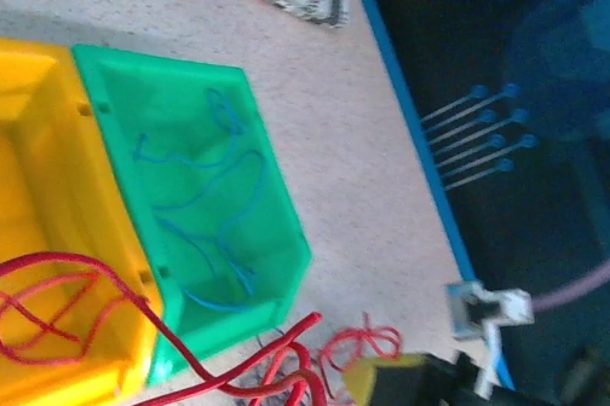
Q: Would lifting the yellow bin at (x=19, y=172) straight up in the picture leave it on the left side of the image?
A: yes
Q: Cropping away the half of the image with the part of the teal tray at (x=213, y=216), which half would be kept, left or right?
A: right
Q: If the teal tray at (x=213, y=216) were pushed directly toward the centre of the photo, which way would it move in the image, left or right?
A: right
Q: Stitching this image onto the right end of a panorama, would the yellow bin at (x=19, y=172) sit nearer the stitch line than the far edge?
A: yes
